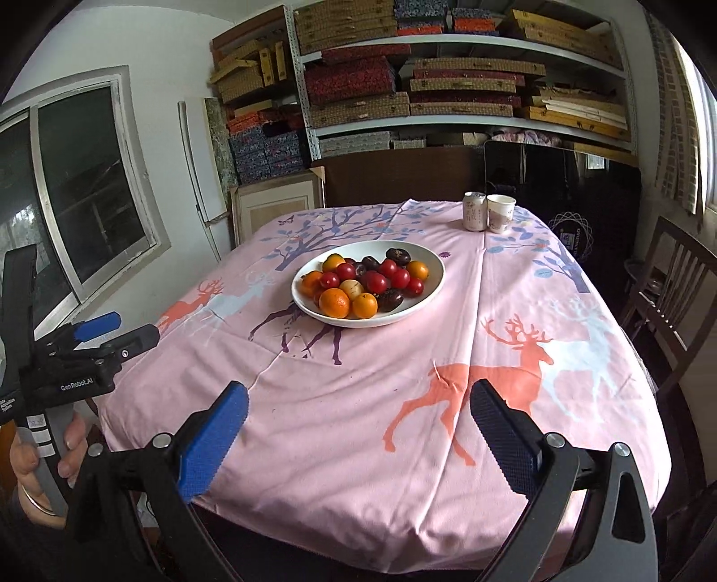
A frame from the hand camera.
Is point column 290, row 520 more in the foreground than point column 225, row 363? Write 1 for yes and 0 for no.
1
how far apart point column 281, row 117 and point column 353, row 136
In meters, please. Just the number.
0.70
Work out how far point column 193, row 269 is from the camera's viewpoint. In meters, please. Just the number.
1.43
Distance of point column 281, row 117 from the lens (meters)? Just the number.
1.56
distance from camera to point column 299, row 372 (meters)? Just the number.
0.35
How far does point column 381, row 166 sit from point column 290, row 520 (meters)? Just the number.
1.48
how far away is point column 353, row 136 from the camera in this shot
In meters, please. Just the number.
1.31
